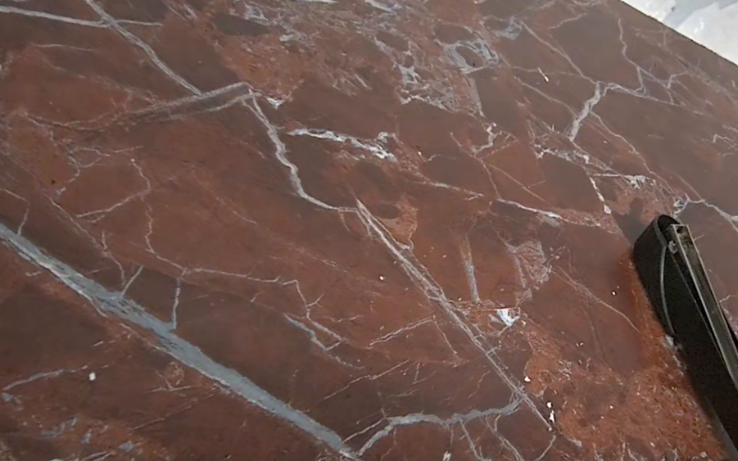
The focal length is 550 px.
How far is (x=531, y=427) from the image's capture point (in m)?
0.24

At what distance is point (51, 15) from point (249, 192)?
117mm

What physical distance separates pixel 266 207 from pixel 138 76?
83 millimetres

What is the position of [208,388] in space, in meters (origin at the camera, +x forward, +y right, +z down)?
(0.216, -0.058, 0.056)

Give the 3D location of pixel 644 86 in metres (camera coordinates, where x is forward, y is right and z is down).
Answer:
(0.438, 0.226, -0.111)

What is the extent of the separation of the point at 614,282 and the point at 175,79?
0.25 metres

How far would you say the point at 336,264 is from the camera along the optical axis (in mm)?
262

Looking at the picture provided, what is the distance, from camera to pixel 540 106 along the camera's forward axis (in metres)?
0.38

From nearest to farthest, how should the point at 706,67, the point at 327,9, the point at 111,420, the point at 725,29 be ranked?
the point at 111,420 < the point at 327,9 < the point at 706,67 < the point at 725,29

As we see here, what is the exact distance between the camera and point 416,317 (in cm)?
25.6

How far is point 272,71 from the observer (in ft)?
1.06

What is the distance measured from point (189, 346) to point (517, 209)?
186 mm

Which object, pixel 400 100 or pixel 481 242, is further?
pixel 400 100

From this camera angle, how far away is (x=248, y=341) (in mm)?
231

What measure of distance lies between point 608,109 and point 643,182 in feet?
0.21

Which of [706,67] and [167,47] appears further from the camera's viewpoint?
[706,67]

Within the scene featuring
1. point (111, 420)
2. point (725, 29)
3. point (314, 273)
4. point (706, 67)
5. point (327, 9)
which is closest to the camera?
point (111, 420)

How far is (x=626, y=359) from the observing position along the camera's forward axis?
0.27 meters

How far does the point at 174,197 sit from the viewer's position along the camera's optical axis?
10.28 inches

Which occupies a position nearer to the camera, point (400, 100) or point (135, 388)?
point (135, 388)

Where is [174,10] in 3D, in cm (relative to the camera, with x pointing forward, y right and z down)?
(32.6, -9.3, -10.1)

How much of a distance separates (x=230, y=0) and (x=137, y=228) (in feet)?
0.49

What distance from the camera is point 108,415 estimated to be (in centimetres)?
20.3
